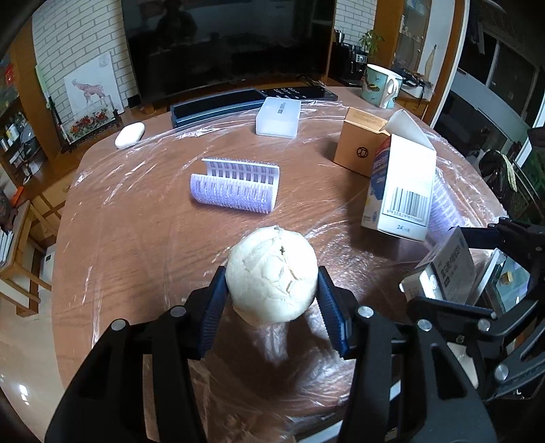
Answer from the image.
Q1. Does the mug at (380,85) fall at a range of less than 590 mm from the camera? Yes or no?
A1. Yes.

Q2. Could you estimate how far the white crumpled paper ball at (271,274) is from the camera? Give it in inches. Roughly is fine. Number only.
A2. 4

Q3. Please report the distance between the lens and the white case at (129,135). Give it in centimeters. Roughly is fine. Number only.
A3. 25

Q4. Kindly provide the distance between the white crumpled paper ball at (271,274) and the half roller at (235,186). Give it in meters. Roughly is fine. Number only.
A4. 0.08

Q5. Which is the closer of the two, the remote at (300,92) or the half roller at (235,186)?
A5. half roller

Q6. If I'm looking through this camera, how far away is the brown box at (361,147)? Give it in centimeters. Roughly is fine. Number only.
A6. 19

